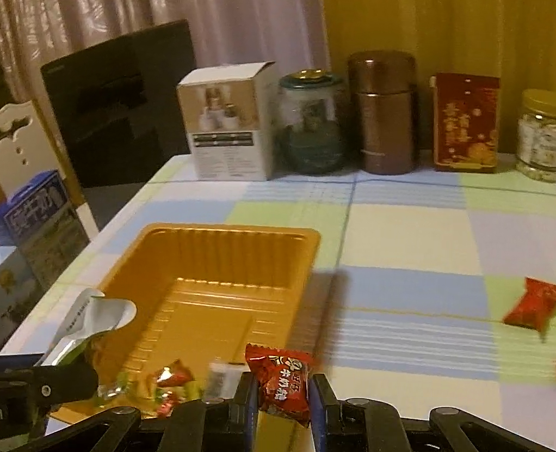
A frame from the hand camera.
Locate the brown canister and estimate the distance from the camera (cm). (382,113), 62 centimeters
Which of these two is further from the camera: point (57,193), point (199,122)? point (57,193)
